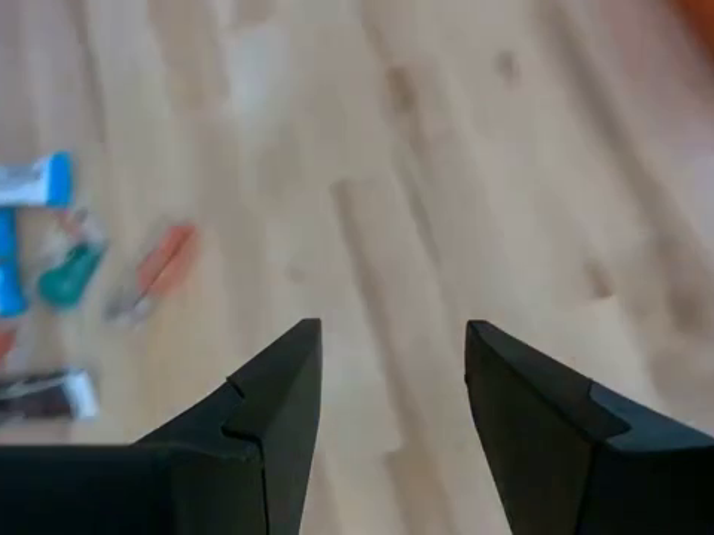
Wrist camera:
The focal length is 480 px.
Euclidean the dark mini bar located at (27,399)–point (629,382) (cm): 32.3
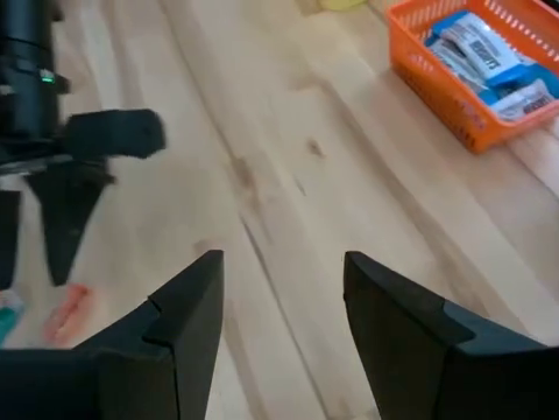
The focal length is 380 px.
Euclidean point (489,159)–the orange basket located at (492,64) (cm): 7.9
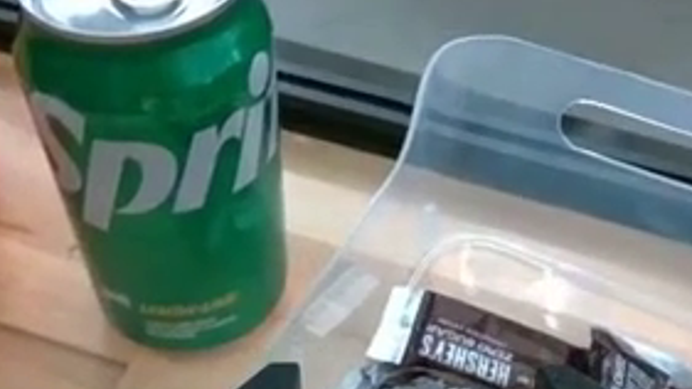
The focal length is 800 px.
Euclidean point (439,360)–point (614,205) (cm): 9.8
